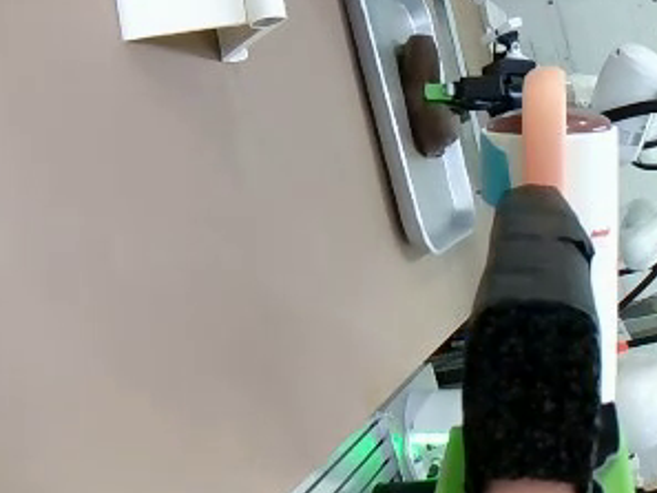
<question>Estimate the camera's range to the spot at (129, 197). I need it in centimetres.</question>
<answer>49 centimetres</answer>
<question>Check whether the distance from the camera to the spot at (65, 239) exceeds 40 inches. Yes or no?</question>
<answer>no</answer>
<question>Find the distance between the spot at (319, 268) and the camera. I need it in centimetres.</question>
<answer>72 centimetres</answer>
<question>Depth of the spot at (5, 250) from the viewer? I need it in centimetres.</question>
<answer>39 centimetres</answer>
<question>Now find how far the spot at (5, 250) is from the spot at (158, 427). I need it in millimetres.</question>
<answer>146 millimetres</answer>
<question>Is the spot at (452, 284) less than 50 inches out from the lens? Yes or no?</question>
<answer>yes</answer>
